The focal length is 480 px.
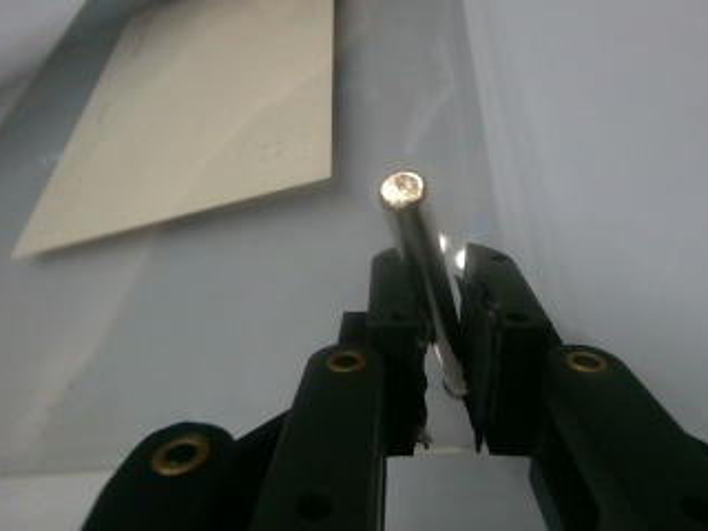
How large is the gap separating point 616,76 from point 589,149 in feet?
0.134

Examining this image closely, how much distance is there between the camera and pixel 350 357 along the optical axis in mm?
75

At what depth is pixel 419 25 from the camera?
238 millimetres

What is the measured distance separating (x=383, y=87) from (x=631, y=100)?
103 millimetres

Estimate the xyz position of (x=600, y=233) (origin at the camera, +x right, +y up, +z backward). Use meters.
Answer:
(0.077, 0.010, -0.143)

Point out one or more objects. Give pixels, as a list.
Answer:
- card (198, 109)
- like metal rod (403, 191)
- clear sheet (144, 366)

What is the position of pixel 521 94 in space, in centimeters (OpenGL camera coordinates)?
(6.7, 6.9, -18.8)

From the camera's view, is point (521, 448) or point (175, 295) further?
point (175, 295)

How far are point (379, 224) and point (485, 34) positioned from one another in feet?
0.368

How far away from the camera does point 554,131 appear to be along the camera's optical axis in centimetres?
17.2

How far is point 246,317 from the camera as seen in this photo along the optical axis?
16.8cm

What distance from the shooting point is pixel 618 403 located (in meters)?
0.060

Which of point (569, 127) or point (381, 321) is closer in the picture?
point (381, 321)

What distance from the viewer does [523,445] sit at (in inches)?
3.06

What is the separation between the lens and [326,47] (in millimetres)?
246

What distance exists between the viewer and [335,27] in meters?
0.258

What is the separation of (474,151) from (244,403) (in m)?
0.120

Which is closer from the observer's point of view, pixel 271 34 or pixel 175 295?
pixel 175 295
